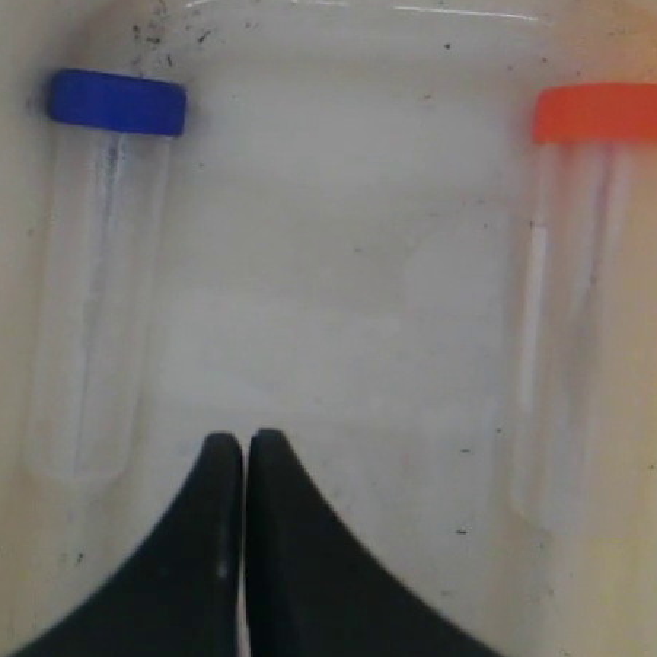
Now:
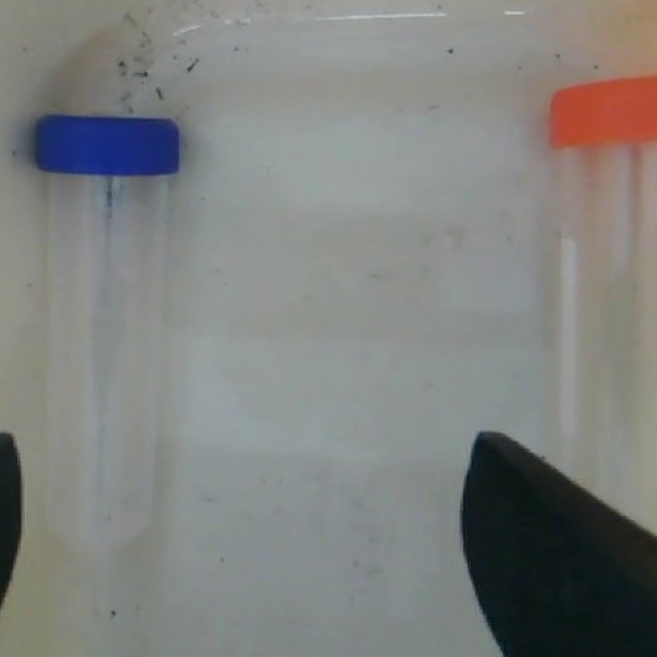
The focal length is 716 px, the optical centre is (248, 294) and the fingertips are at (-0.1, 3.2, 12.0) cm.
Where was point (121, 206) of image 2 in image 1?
[125, 164]
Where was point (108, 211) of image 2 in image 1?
[112, 168]
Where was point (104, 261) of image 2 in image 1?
[103, 215]
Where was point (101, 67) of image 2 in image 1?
[116, 29]
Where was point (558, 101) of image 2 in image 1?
[543, 100]
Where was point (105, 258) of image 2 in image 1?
[105, 211]
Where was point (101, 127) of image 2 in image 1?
[115, 85]
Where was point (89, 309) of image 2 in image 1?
[86, 259]
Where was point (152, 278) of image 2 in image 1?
[147, 236]
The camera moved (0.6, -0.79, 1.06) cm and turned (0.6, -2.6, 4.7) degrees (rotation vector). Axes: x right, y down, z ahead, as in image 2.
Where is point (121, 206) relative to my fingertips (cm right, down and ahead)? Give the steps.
Match in image 1: (125, 164)
Lens distortion: small
Without the rotation = (125, 164) rotated by (-0.6, 2.6, -4.7) degrees = (149, 182)
Parallax in x = 149 − 121 = 28 px
Pixels from centre = 149 − 248 = -99 px
Depth = (focal length × move right − pixels from centre × move ahead) / parallax = (716 × 0.6 − (-99) × 1.06) / 28 = (429.6 − (-104.94)) / 28 = 534.54 / 28 = 19.1 cm
Right of the camera = (x − centre x) × depth / focal length = (121 − 248) × 19.1 / 716 = -3.4 cm
Down from the camera = (y − centre y) × depth / focal length = (206 − 294) × 19.1 / 716 = -2.3 cm
Offset = (right, down, depth) − fingertips = (-3.4, -2.3, 19.1) − (-0.1, 3.2, 12.0) = (-3.3, -5.5, 7.1) cm
If I closed now, would that point be between the fingertips? no
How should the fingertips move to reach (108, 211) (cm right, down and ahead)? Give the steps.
Match in image 1: (112, 168)
Lens distortion: small
Without the rotation = (112, 168) rotated by (-0.6, 2.6, -4.7) degrees = (136, 187)
Parallax in x = 136 − 108 = 28 px
Pixels from centre = 136 − 248 = -112 px
Depth = (focal length × move right − pixels from centre × move ahead) / parallax = (716 × 0.6 − (-112) × 1.06) / 28 = (429.6 − (-118.72)) / 28 = 548.32 / 28 = 19.6 cm
Right of the camera = (x − centre x) × depth / focal length = (108 − 248) × 19.6 / 716 = -3.8 cm
Down from the camera = (y − centre y) × depth / focal length = (211 − 294) × 19.6 / 716 = -2.3 cm
Offset = (right, down, depth) − fingertips = (-3.8, -2.3, 19.6) − (-0.1, 3.2, 12.0) = (-3.7, -5.5, 7.6) cm
If I closed now, would that point be between the fingertips? no
